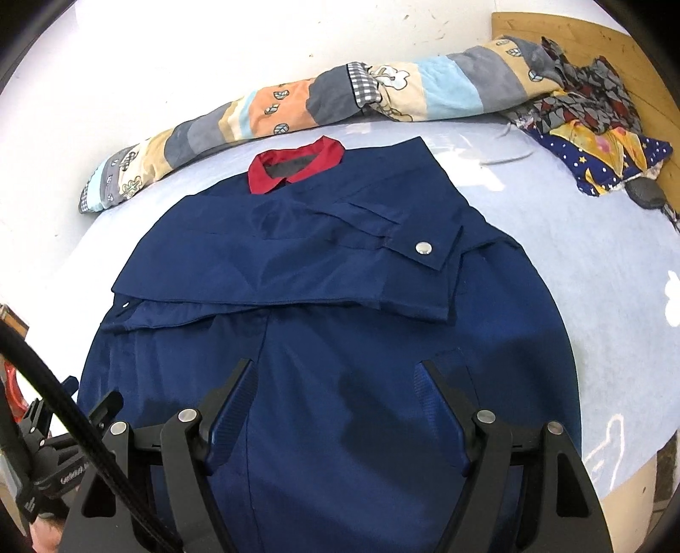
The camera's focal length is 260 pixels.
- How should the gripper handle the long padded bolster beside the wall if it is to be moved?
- It should be grasped gently near its middle and supported so that it does not sag or drag.
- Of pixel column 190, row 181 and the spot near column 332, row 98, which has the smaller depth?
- The spot near column 332, row 98
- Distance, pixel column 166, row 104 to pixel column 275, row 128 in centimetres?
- 89.4 centimetres
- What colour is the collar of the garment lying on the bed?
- The collar is red.
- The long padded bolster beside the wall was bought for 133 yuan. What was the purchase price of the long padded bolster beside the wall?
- 133 yuan
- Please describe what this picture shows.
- A partly folded garment lies on a bed with a light blue cover, with a long multicoloured padded bolster along the wall, a heap of patterned fabric in the corner, and gripper jaws in the foreground.
